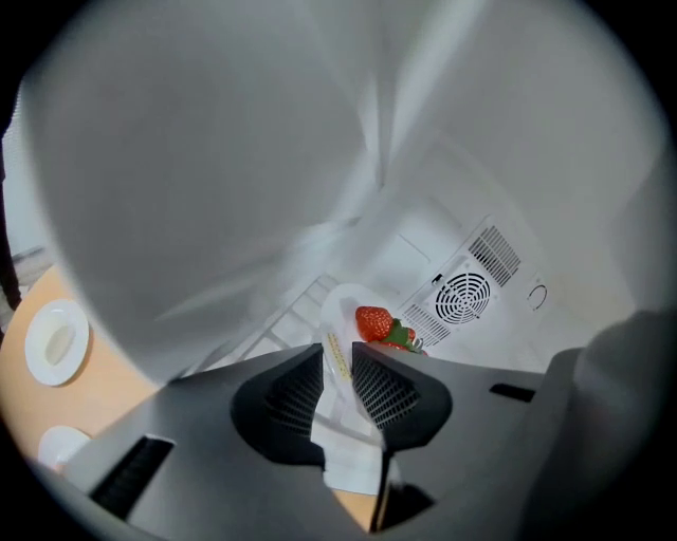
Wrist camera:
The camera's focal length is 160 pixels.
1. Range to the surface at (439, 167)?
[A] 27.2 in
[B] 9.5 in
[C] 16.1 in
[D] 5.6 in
[D]
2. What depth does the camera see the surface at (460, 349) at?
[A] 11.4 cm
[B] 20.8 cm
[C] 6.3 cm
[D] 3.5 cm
[B]
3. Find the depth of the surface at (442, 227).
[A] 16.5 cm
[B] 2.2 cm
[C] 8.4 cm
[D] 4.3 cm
[A]
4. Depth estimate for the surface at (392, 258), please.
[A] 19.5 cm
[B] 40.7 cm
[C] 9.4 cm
[A]
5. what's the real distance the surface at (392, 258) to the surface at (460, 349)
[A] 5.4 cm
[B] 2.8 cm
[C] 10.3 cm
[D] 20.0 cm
[D]
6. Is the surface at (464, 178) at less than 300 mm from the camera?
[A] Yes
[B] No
[A]
